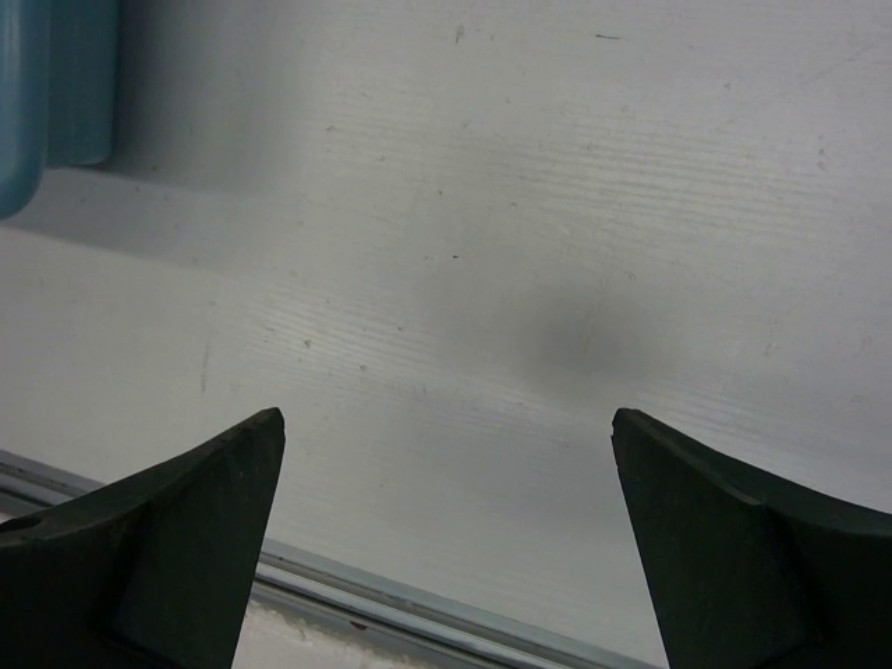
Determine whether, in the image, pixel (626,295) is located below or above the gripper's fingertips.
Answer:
Above.
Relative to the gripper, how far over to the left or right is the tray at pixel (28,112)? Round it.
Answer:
Left: 0.14 m.
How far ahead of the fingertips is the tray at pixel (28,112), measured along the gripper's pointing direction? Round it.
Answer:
0.10 m.
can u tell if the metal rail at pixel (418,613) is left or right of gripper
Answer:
Left.
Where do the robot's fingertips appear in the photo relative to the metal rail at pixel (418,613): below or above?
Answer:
Above.
